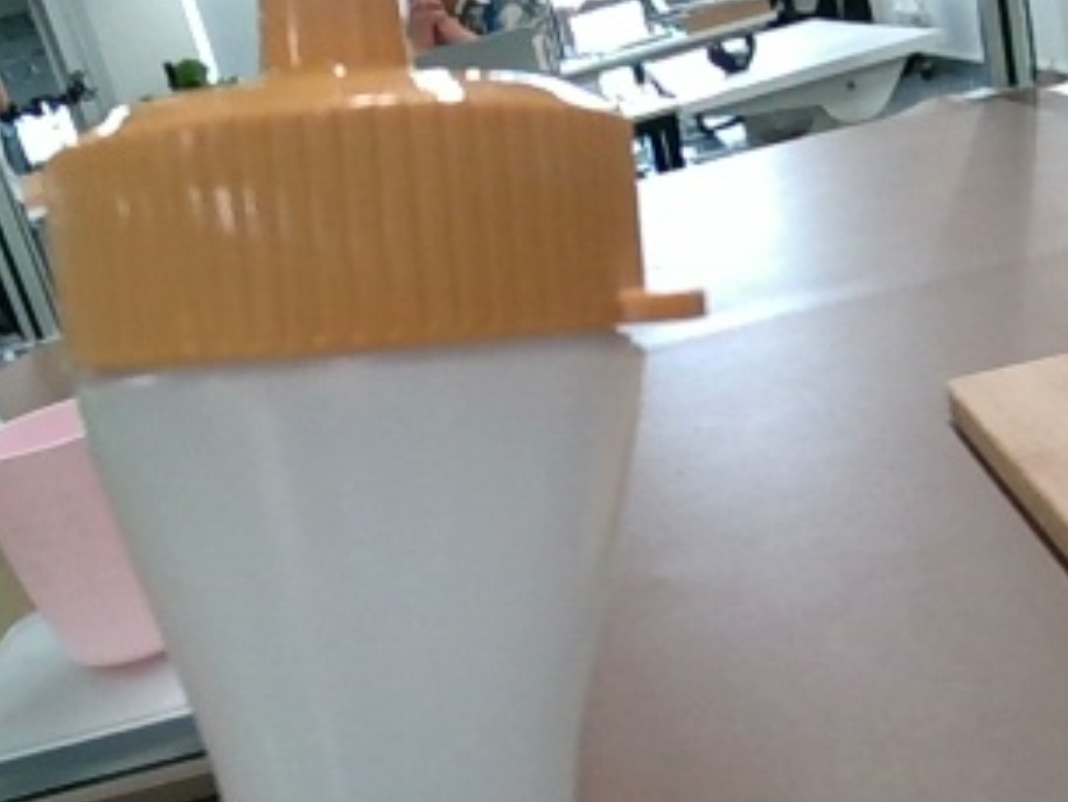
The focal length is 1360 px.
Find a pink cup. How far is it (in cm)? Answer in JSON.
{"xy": [26, 471], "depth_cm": 42.8}
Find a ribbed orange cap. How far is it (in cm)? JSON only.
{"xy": [348, 201], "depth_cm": 9.6}
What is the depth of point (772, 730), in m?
0.398
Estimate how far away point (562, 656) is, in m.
0.112
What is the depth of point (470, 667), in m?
0.106
